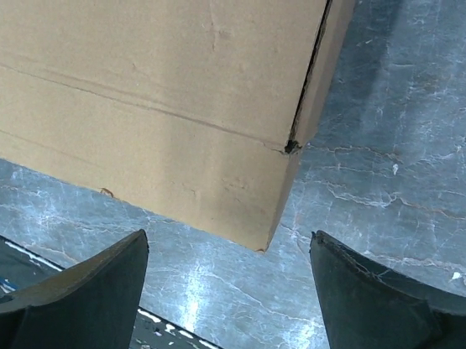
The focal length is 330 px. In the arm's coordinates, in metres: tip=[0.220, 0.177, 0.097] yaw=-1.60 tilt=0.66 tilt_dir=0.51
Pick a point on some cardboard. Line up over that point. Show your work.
Cardboard: at (180, 106)
Going straight down, the gripper lands at: (243, 222)
Gap right in the image ~ -0.030 m
Gap up in the image ~ 0.057 m
Image right, in the arm's axes = (cos(yaw), sin(yaw)) = (cos(-1.60), sin(-1.60)) = (-0.029, -1.000)
Image up, in the arm's axes = (-sin(yaw), cos(yaw)) = (1.000, -0.029)
Move = gap right * image right + gap up * image up = -0.030 * (-0.029, -1.000) + 0.057 * (1.000, -0.029) = (0.058, 0.028) m
Goal = tip + move = (0.220, 0.177) + (0.058, 0.028) = (0.278, 0.205) m
Length of the move = sqrt(0.058**2 + 0.028**2) = 0.064 m
Lined up to begin with (within 0.02 m)? 0.064 >= 0.02, so no
